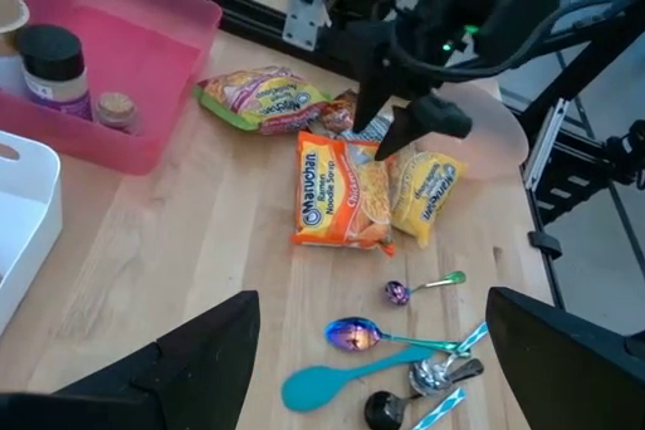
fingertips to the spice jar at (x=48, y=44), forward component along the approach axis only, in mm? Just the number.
262

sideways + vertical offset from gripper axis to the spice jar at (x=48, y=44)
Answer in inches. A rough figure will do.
left: 10 and up: 3

